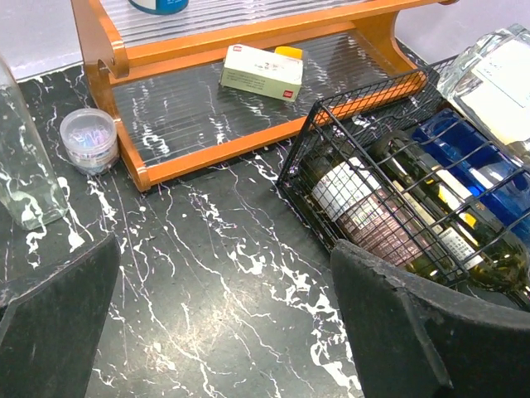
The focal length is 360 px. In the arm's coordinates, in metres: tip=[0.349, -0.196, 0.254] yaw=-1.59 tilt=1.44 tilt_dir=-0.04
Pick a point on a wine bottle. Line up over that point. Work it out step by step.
Wine bottle: at (469, 228)
Spot straight below the gripper: (182, 348)
Error right in the picture ≈ 0.300 m
Error up in the picture ≈ 0.118 m
Picture right, in the arm's axes = (cos(yaw), sin(yaw)) = (cos(-1.59), sin(-1.59)) = (-0.019, -1.000)
Picture up, in the arm's axes = (-sin(yaw), cos(yaw)) = (1.000, -0.019)
Move = error right × picture right + error up × picture up = 0.300 × (-0.019, -1.000) + 0.118 × (1.000, -0.019) = (0.112, -0.302) m
Target = tip + move = (0.349, -0.196) + (0.112, -0.302) = (0.461, -0.498) m
Distance to move = √(0.112² + (-0.302)²) = 0.322 m
Lined up before moving (within 0.02 m)? 0.322 ≥ 0.02, so no
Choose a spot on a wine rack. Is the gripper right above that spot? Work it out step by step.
Wine rack: at (354, 202)
Spot straight below the gripper: (182, 348)
Error right in the picture ≈ 0.169 m
Error up in the picture ≈ 0.139 m
Picture right, in the arm's axes = (cos(yaw), sin(yaw)) = (cos(-1.59), sin(-1.59)) = (-0.019, -1.000)
Picture up, in the arm's axes = (-sin(yaw), cos(yaw)) = (1.000, -0.019)
Move = error right × picture right + error up × picture up = 0.169 × (-0.019, -1.000) + 0.139 × (1.000, -0.019) = (0.136, -0.172) m
Target = tip + move = (0.349, -0.196) + (0.136, -0.172) = (0.485, -0.368) m
Distance to move = √(0.136² + (-0.172)²) = 0.219 m
Lined up (within 0.02 m)? 0.219 ≥ 0.02, so no
